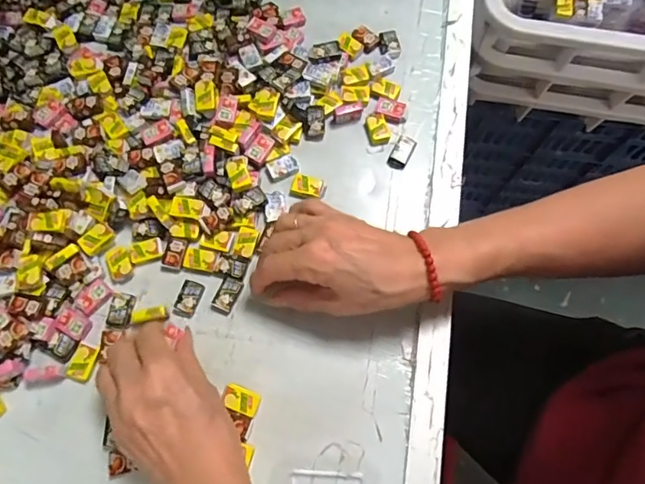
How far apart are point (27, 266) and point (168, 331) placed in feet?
0.40

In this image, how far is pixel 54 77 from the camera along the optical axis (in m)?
0.43

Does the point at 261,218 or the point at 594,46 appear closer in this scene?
the point at 261,218

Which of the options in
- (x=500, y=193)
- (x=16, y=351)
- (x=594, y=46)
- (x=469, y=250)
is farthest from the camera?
(x=500, y=193)

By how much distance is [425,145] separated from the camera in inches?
16.41

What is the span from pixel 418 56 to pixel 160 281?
0.32m

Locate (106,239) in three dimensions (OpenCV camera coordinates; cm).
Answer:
(-17.5, -0.2, 37.9)

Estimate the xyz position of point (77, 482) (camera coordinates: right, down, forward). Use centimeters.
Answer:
(-17.9, 17.5, 34.9)

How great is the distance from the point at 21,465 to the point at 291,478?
19.8 cm

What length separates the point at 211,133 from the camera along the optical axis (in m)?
0.40

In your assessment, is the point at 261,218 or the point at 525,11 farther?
the point at 525,11

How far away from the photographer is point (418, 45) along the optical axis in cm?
45.4

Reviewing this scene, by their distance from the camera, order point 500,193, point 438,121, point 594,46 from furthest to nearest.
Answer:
point 500,193 → point 594,46 → point 438,121

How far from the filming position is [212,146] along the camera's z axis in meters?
0.39

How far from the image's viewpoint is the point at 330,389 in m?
0.37

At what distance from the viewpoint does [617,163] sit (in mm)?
849

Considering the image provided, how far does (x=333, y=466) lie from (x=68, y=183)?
0.30 metres

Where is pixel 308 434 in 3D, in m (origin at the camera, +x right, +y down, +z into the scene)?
(-0.010, 0.141, 0.354)

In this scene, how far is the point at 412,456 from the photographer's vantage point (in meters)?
0.35

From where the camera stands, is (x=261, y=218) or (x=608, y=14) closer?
(x=261, y=218)

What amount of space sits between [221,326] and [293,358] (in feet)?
0.20

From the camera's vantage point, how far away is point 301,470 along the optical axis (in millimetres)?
345
